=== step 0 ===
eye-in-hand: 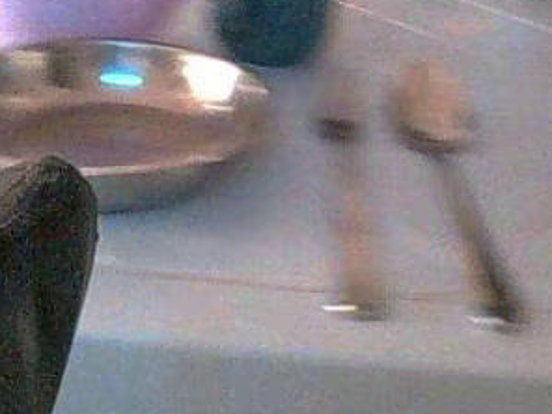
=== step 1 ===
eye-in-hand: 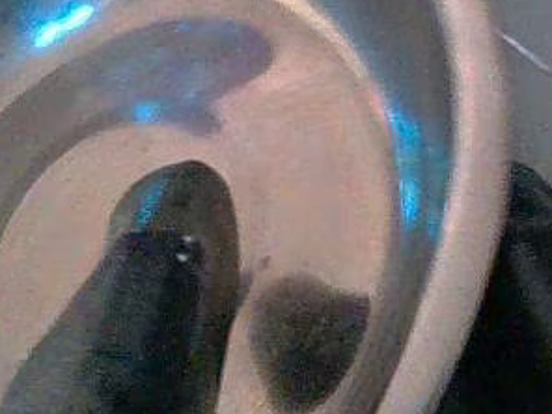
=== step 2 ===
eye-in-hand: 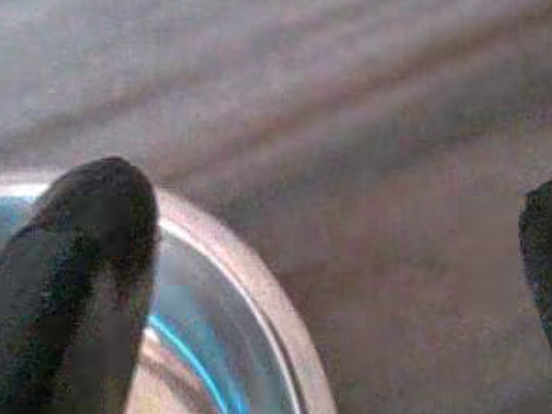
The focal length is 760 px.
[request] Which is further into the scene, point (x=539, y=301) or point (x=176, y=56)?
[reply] Point (x=176, y=56)
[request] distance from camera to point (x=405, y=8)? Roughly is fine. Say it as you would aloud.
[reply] Nineteen centimetres
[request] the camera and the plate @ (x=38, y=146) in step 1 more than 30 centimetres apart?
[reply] No
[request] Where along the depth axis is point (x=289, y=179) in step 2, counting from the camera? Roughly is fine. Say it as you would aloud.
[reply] Sixteen centimetres
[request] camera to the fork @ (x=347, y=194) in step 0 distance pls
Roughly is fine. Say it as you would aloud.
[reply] Thirty-one centimetres
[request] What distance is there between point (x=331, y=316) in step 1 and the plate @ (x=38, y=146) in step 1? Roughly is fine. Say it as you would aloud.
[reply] Nine centimetres
